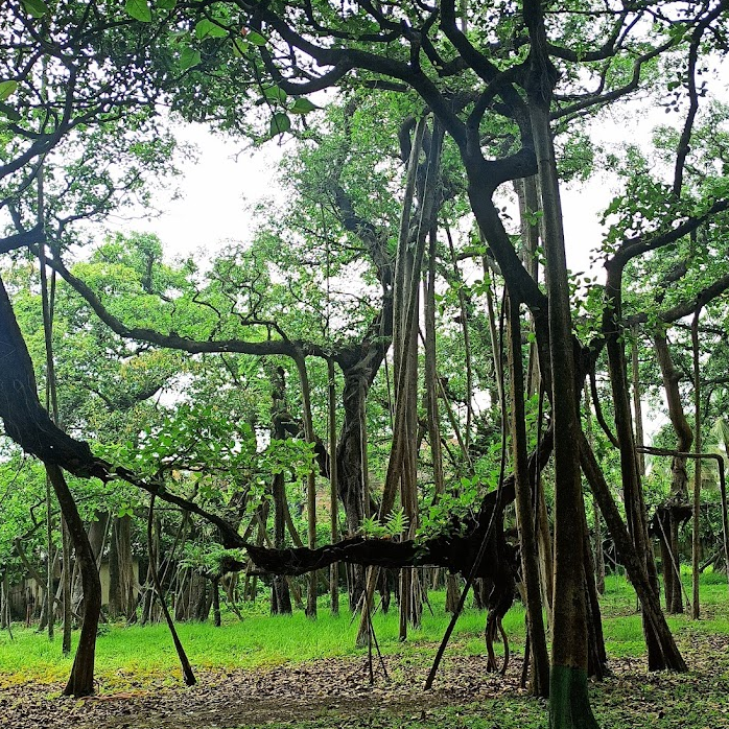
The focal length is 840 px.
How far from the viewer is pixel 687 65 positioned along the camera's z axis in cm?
732

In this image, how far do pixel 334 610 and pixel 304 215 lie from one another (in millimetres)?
6463

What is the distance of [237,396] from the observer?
52.0ft

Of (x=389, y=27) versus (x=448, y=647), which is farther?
(x=448, y=647)

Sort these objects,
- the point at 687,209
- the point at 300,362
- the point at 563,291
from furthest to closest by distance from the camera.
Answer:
the point at 300,362
the point at 687,209
the point at 563,291

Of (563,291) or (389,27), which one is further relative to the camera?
(389,27)

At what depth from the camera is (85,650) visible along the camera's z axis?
7929mm

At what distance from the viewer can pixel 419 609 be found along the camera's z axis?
455 inches

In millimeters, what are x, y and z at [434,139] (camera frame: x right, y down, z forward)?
(616, -1956, 7257)

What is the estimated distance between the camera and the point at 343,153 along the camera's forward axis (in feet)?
41.2

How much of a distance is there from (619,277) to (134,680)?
6.40m

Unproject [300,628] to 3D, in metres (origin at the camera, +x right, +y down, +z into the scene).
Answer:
(-0.95, 3.95, 12.73)

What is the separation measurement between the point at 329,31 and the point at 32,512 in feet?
46.5

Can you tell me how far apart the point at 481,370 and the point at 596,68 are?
7970 millimetres

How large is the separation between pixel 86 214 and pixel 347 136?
385 cm

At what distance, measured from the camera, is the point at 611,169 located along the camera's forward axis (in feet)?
38.0

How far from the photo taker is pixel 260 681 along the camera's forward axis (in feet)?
27.4

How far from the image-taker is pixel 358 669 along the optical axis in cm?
825

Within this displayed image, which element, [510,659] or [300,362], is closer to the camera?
[510,659]

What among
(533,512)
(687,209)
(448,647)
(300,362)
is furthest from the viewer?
(300,362)

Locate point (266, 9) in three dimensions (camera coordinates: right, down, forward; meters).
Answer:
(-0.66, -2.43, 5.77)

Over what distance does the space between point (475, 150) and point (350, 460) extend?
9147mm

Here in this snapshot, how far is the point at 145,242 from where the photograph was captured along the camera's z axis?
17.5m
